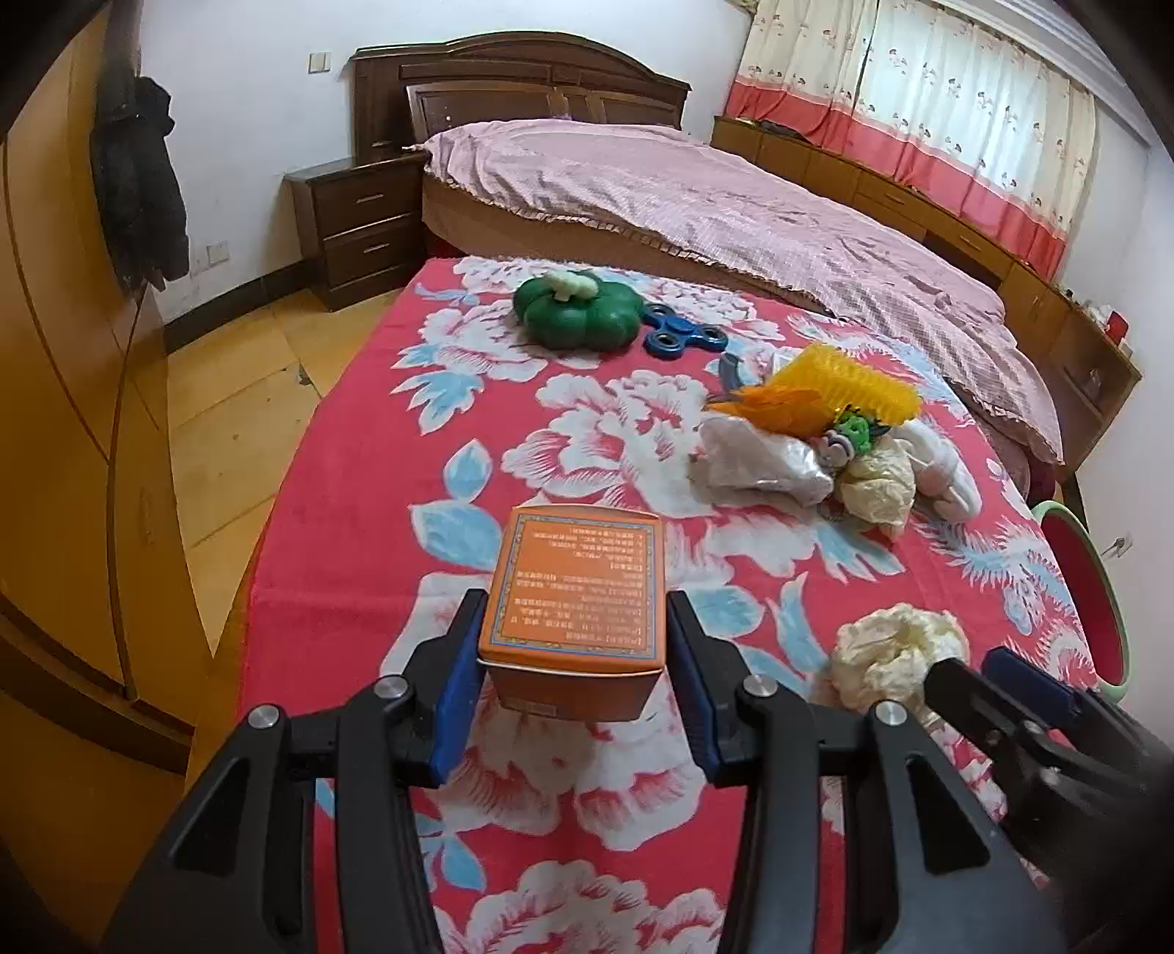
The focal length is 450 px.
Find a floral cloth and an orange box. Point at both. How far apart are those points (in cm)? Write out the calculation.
Floral cloth: at (569, 836), depth ≈ 11.7 cm
Orange box: at (572, 630), depth ≈ 10.1 cm
Difference in the image plane ≈ 8.3 cm
Depth difference = 11.7 - 10.1 = 1.6 cm
Straight-line distance = √(difference in the image plane² + depth difference²) = √(8.3² + 1.6²) = 8.5 cm
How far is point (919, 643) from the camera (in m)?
0.124
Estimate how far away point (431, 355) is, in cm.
27.6
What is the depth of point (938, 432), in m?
0.302
